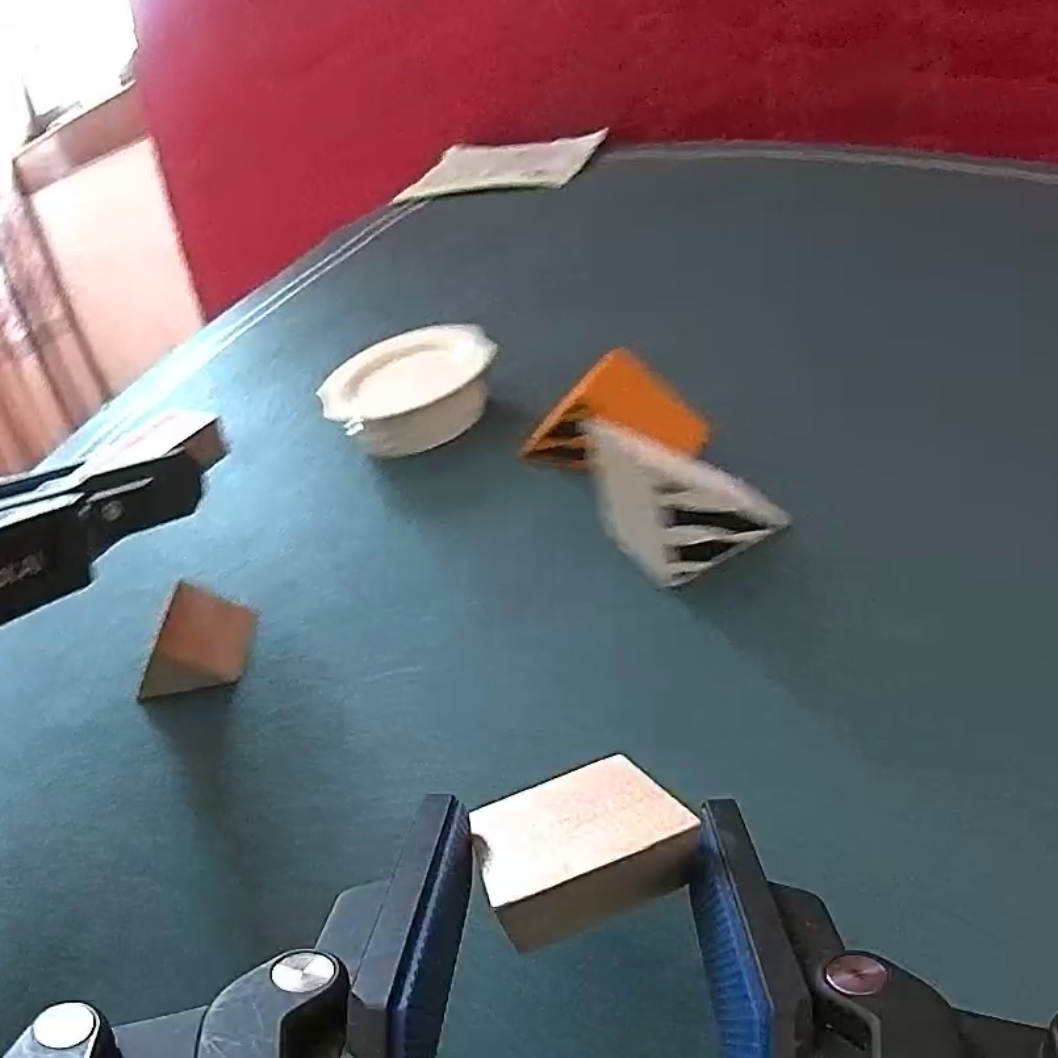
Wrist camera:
Assuming the orange striped wedge at (632, 401) and the pale wooden block at (589, 849) were identical in real size, which would cover more pixels, the pale wooden block at (589, 849) or the orange striped wedge at (632, 401)? the pale wooden block
If this photo were turned upside down, would the pale wooden block at (589, 849) show up to the right or left of the small wooden wedge at (199, 644)? left
A horizontal line sweeps up the photo from the bottom edge. Which of the orange striped wedge at (632, 401) or the pale wooden block at (589, 849) does it touch first? the pale wooden block
To keep the pale wooden block at (589, 849) from colliding with the small wooden wedge at (199, 644), which sideways direction in the image should it not be moved, left or right? left
With the white dish at (415, 388) in the right hand and the pale wooden block at (589, 849) in the left, each pinched across its width, which hand has the smaller gap between its fingers, right arm or left arm? left arm
